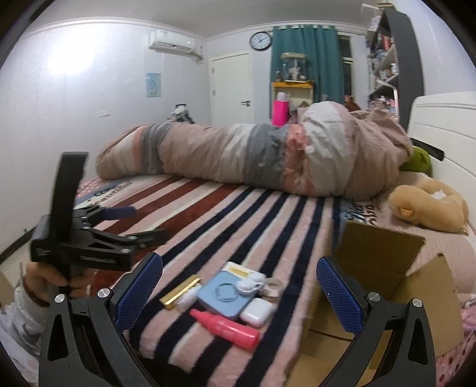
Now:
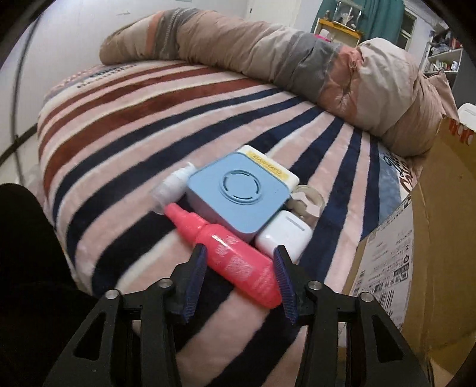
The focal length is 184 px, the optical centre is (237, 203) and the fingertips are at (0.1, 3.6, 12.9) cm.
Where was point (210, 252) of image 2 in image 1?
[216, 329]
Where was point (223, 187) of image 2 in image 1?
[216, 295]
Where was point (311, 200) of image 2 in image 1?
[274, 286]
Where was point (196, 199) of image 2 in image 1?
[203, 303]
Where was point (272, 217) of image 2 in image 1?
[247, 304]
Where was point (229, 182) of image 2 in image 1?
[219, 291]
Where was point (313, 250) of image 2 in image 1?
[278, 315]
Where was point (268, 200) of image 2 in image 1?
[242, 296]
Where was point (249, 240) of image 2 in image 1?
[235, 319]
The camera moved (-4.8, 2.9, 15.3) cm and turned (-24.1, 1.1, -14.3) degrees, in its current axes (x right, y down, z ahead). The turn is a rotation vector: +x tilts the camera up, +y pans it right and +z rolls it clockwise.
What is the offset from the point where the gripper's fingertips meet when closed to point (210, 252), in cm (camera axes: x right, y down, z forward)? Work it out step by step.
Same point in image 1: (216, 329)
Lens distortion: too large to triangulate
Estimated depth ≈ 12.8 cm
Right of the camera ≈ -2.0 cm
Down from the camera ≈ 3.6 cm
Offset = (right, down, depth) − fingertips = (-2.0, 3.6, 12.8) − (0.1, 3.6, 12.9) = (-2.1, 0.0, -0.1) cm
If I closed now, would that point be between the fingertips? maybe
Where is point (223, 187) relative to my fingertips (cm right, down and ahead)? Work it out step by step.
Same point in image 1: (216, 295)
Lens distortion: too large to triangulate
Estimated depth ≈ 16.3 cm
Right of the camera = (x − centre x) × depth ÷ focal length = (223 − 237) × 16.3 ÷ 184 = -1.2 cm
Down from the camera = (y − centre y) × depth ÷ focal length = (187 − 203) × 16.3 ÷ 184 = -1.4 cm
Offset = (right, down, depth) − fingertips = (-1.2, -1.4, 16.3) − (0.1, 3.6, 12.9) = (-1.3, -5.0, 3.4) cm
If I closed now, would that point be between the fingertips? no
